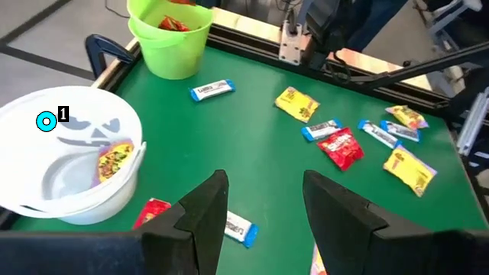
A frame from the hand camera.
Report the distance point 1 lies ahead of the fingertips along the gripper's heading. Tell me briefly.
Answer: 7.4 inches forward.
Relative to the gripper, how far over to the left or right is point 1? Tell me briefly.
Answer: Looks like 9.9 inches to the left.
